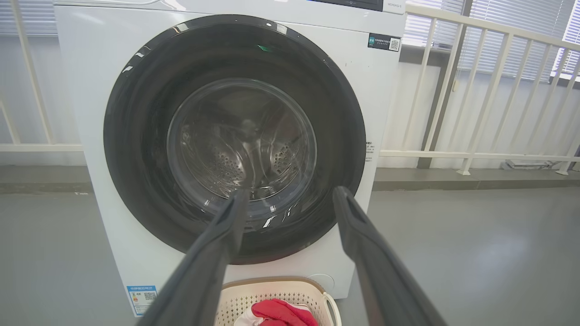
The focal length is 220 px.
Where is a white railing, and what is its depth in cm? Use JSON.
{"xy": [524, 153], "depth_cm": 183.4}
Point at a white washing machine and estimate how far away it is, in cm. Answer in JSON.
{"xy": [230, 89], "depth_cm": 41.6}
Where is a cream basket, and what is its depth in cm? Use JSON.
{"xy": [297, 290], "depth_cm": 59.1}
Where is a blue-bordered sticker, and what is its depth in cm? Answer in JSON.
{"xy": [142, 293], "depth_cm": 54.3}
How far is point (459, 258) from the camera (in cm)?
90.9
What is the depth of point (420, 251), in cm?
93.7
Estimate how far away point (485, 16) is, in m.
1.41
